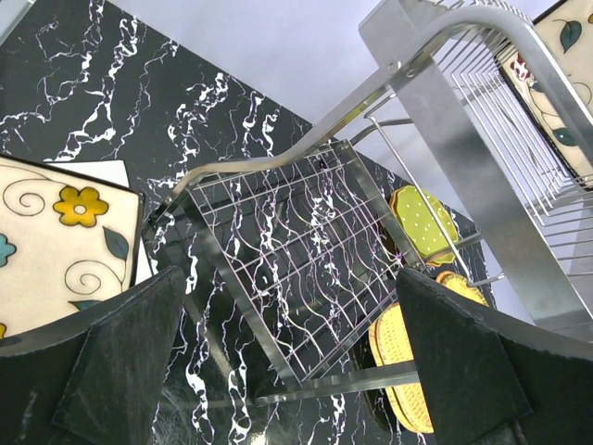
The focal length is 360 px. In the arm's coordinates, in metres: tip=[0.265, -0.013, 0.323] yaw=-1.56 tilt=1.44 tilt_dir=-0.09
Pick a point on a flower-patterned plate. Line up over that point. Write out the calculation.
Flower-patterned plate: pixel (69, 222)
Spot straight below the gripper: (113, 371)
Offset right in the image ≈ -0.085 m
Offset up in the image ≈ 0.129 m
Image right, in the arm's axes = (cos(yaw), sin(yaw)) = (cos(-1.56), sin(-1.56)) = (0.011, -1.000)
Image up, in the arm's axes = (-sin(yaw), cos(yaw)) = (1.000, 0.011)
Move = offset right * image right + offset up * image up = -0.085 * (0.011, -1.000) + 0.129 * (1.000, 0.011) = (0.128, 0.086) m
Goal = tip + move = (0.265, -0.013) + (0.128, 0.086) = (0.393, 0.073) m
Length of the move = sqrt(0.128^2 + 0.086^2) = 0.154 m
Already lined up (within 0.02 m)? 0.154 >= 0.02, so no
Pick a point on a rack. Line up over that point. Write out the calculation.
Rack: pixel (309, 283)
Spot straight below the gripper: (113, 371)
Offset right in the image ≈ 0.258 m
Offset up in the image ≈ 0.160 m
Image right, in the arm's axes = (cos(yaw), sin(yaw)) = (cos(-1.56), sin(-1.56)) = (0.011, -1.000)
Image up, in the arm's axes = (-sin(yaw), cos(yaw)) = (1.000, 0.011)
Move = offset right * image right + offset up * image up = 0.258 * (0.011, -1.000) + 0.160 * (1.000, 0.011) = (0.163, -0.256) m
Goal = tip + move = (0.265, -0.013) + (0.163, -0.256) = (0.428, -0.269) m
Length of the move = sqrt(0.163^2 + (-0.256)^2) = 0.303 m
Already lined up (within 0.02 m)? 0.303 >= 0.02, so no
